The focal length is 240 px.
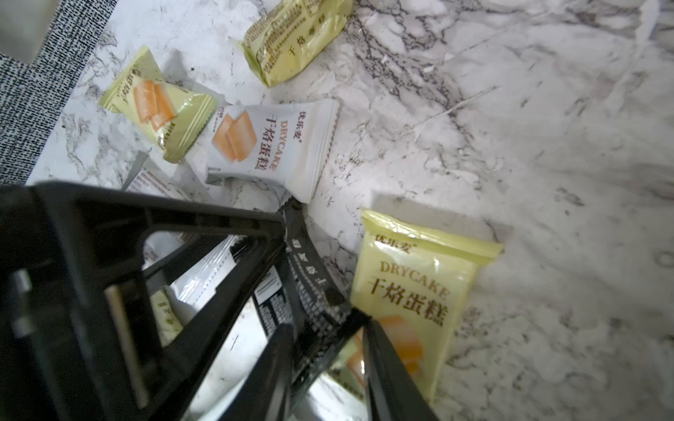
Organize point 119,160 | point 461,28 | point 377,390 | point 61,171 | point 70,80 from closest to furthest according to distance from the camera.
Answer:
point 377,390
point 461,28
point 119,160
point 61,171
point 70,80

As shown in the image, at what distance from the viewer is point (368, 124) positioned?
0.128m

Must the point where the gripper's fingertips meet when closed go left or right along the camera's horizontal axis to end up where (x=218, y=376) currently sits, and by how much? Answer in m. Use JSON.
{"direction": "left", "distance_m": 0.064}

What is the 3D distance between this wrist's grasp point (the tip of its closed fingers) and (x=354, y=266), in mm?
33

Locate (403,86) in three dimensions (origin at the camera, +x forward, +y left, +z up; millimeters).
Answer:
(124, -40, 58)

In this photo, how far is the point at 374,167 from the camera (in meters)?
0.123

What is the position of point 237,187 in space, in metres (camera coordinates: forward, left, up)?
(0.148, 0.057, 0.010)

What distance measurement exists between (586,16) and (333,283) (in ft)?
0.499

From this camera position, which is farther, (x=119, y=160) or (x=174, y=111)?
(x=119, y=160)

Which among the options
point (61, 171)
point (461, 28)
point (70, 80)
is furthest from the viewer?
point (70, 80)

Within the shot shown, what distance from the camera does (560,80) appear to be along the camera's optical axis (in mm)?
100

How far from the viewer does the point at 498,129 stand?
105 millimetres

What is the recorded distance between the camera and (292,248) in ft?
0.385

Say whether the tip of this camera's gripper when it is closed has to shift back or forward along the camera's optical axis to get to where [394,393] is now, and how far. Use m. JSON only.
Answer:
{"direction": "back", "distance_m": 0.033}

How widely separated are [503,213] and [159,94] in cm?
21.6

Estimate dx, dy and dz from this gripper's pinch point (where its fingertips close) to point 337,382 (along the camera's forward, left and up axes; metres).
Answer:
(0.004, -0.004, -0.020)

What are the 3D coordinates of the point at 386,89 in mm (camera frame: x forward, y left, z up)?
(128, -32, 58)

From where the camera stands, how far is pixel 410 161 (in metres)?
0.117

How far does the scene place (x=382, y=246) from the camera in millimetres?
101

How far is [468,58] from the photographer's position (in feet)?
0.377

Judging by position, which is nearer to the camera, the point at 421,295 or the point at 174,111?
the point at 421,295

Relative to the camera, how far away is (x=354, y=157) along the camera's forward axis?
12.7cm

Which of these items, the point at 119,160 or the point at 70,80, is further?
the point at 70,80

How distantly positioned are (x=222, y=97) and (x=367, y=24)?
4.47 inches

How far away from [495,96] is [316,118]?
8.7 centimetres

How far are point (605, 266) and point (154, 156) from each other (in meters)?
0.274

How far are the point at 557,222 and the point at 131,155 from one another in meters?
0.294
